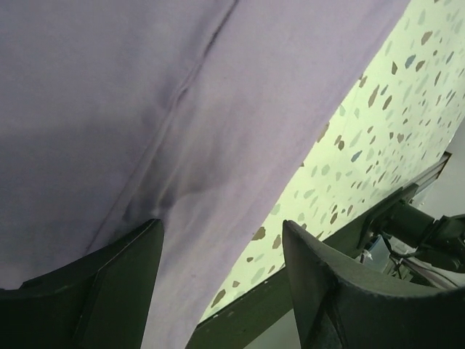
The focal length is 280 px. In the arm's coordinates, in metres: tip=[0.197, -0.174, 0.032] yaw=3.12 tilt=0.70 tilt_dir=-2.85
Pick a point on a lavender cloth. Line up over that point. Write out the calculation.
Lavender cloth: at (178, 112)
Spot straight below the gripper: (193, 197)
Offset right in the image ≈ -0.004 m
Offset up in the image ≈ 0.054 m
Image right, in the arm's axes = (cos(yaw), sin(yaw)) = (cos(3.12), sin(3.12)) = (-1.000, 0.022)
Image up, in the arm's axes = (-sin(yaw), cos(yaw)) = (-0.022, -1.000)
Move = offset right × image right + offset up × image up = -0.004 × (-1.000, 0.022) + 0.054 × (-0.022, -1.000) = (0.003, -0.054) m
Goal = tip + move = (0.197, -0.174) + (0.003, -0.054) = (0.200, -0.228) m
Length of the move = √(0.003² + (-0.054)²) = 0.054 m
Lined up already (within 0.02 m)? 0.054 ≥ 0.02, so no
